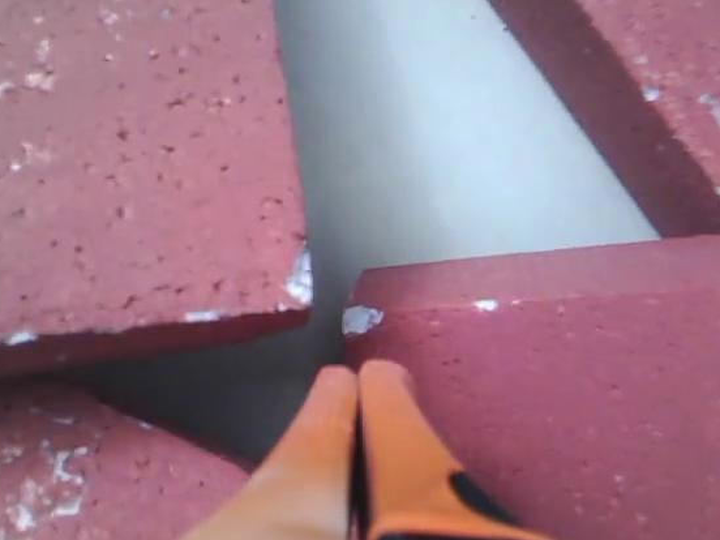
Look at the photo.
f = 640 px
depth reading for point (325, 496)	7.6 cm
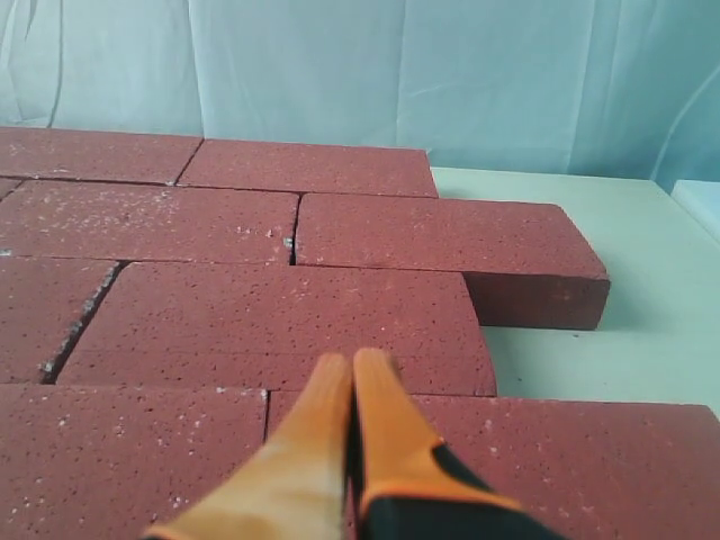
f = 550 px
depth reading for point (510, 178)	68.0 cm
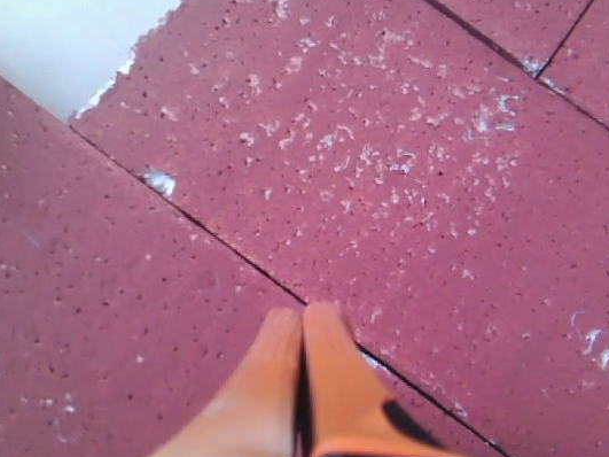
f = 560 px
depth reading for point (138, 376)	19.3 cm
